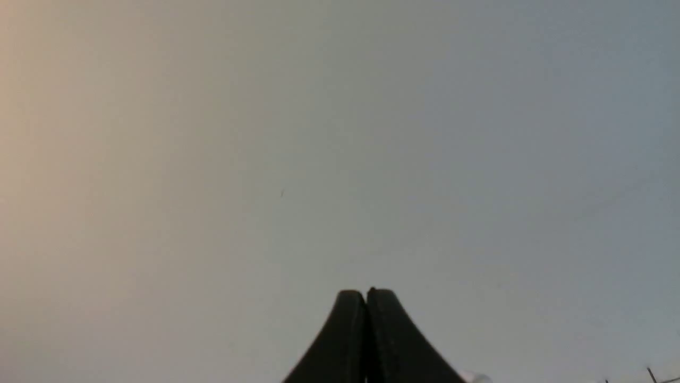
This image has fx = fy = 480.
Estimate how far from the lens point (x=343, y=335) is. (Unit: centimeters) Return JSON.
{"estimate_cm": 8.4}
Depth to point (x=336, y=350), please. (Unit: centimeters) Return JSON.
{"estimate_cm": 7.8}
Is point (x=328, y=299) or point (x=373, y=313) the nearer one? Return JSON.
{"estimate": "point (x=373, y=313)"}
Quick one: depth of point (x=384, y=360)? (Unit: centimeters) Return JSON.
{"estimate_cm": 7.6}
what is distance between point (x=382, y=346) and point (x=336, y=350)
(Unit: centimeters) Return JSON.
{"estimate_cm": 0.8}
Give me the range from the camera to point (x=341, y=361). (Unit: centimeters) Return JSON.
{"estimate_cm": 7.3}
